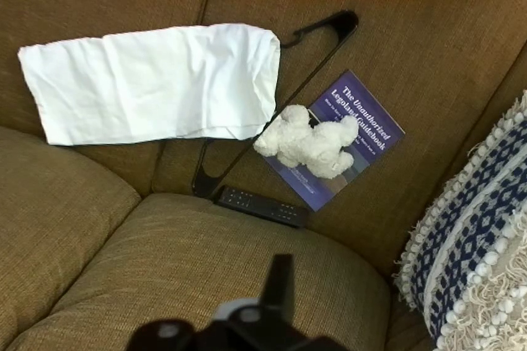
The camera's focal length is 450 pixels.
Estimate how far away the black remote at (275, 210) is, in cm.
90.5
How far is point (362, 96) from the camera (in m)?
0.820
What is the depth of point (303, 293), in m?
0.790
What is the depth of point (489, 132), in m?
0.850
